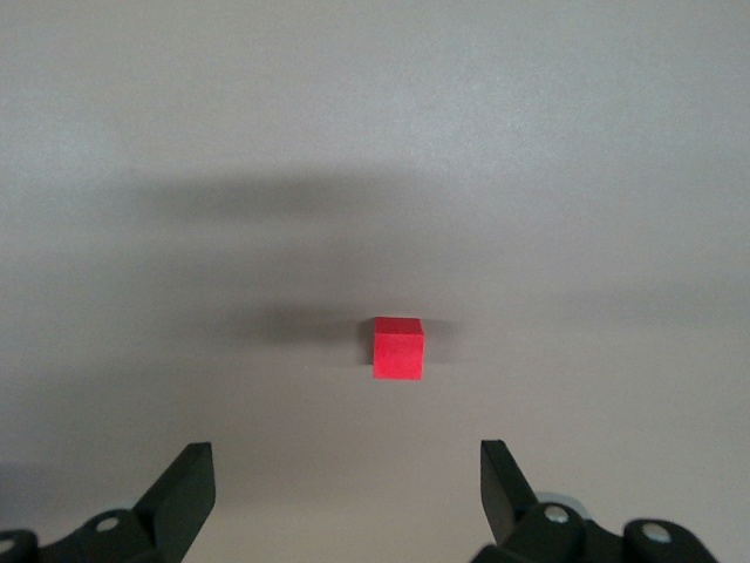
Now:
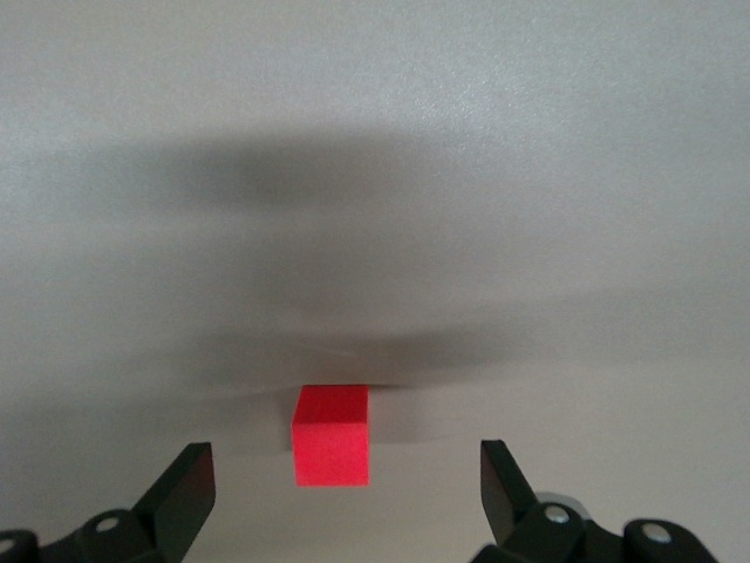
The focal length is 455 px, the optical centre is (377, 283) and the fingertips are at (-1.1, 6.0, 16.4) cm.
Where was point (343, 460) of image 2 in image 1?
[406, 361]
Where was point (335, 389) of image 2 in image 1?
[400, 319]
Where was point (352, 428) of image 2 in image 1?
[414, 338]
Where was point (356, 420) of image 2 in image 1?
[418, 333]
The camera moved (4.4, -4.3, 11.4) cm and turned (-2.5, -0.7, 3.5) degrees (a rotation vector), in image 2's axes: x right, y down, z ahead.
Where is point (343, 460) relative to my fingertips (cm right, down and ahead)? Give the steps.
Match in image 1: (406, 361)
Lens distortion: small
With the camera's turn undone = (406, 361) rotated by (2.5, 0.7, -3.5) degrees = (415, 339)
Shift in y = 339 - 460 = -121 px
Pixels from centre = 339 - 283 = 56 px
Depth = (focal length · move down - pixels from centre · move ahead) / shift = (455 · (-4.3) - 56 · 11.4) / (-121) = (-1956.5 - 638.4) / (-121) = -2594.9 / (-121) = 21.4 cm
Right of the camera = (x - centre x) · depth / focal length = (343 - 377) · 21.4 / 455 = -1.6 cm
Down from the camera = (y - centre y) · depth / focal length = (460 - 283) · 21.4 / 455 = 8.3 cm
Offset = (right, down, depth) - fingertips = (-1.6, 8.3, 21.4) - (-1.1, 6.0, 16.4) = (-0.5, 2.3, 5.0) cm
Is that point where the fingertips would close? no
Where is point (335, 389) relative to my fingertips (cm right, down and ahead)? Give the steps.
Match in image 1: (400, 319)
Lens distortion: small
With the camera's turn undone = (400, 319) rotated by (2.5, 0.7, -3.5) degrees = (407, 297)
Shift in y = 297 - 389 = -92 px
Pixels from centre = 297 - 283 = 14 px
Depth = (focal length · move down - pixels from centre · move ahead) / shift = (455 · (-4.3) - 14 · 11.4) / (-92) = (-1956.5 - 159.6) / (-92) = -2116.1 / (-92) = 23.0 cm
Right of the camera = (x - centre x) · depth / focal length = (335 - 377) · 23.0 / 455 = -2.1 cm
Down from the camera = (y - centre y) · depth / focal length = (389 - 283) · 23.0 / 455 = 5.4 cm
Offset = (right, down, depth) - fingertips = (-2.1, 5.4, 23.0) - (-1.1, 6.0, 16.4) = (-1.0, -0.6, 6.6) cm
Is that point where the fingertips would close? no
